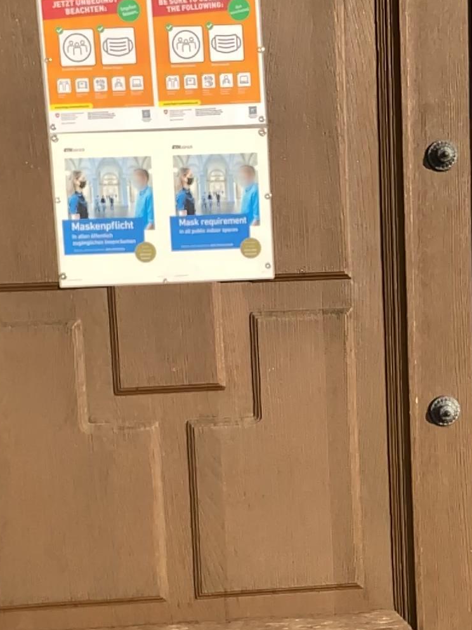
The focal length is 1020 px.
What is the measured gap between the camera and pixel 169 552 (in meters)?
2.10

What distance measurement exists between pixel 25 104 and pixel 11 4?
19 cm

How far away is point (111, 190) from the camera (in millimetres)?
2030

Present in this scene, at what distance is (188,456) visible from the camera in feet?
6.84

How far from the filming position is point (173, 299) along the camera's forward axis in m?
2.05

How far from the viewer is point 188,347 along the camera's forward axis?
6.76ft

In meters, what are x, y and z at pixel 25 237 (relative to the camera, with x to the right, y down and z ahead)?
(-0.41, -0.15, 2.04)

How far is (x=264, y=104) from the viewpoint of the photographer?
6.59 feet

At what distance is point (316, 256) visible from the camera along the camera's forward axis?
203 centimetres

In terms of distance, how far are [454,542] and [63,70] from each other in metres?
1.23

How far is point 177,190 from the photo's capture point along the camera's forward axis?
2030mm

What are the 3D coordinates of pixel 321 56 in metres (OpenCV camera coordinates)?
(0.17, -0.51, 2.00)

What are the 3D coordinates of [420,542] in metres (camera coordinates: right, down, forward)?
(0.38, 0.47, 2.08)

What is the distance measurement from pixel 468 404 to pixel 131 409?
0.69 metres

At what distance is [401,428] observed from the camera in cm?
206
